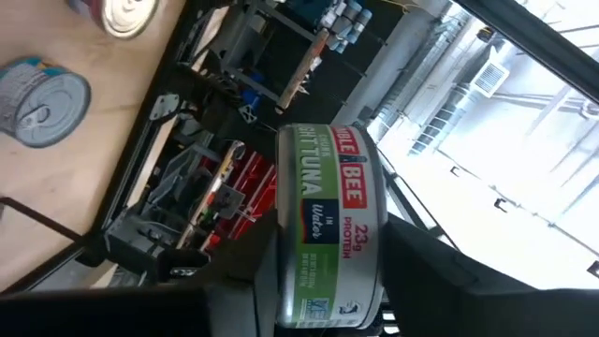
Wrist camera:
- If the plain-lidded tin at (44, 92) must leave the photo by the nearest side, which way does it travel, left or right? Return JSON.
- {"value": "left"}
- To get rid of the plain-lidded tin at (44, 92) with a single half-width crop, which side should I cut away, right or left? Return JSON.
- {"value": "left"}
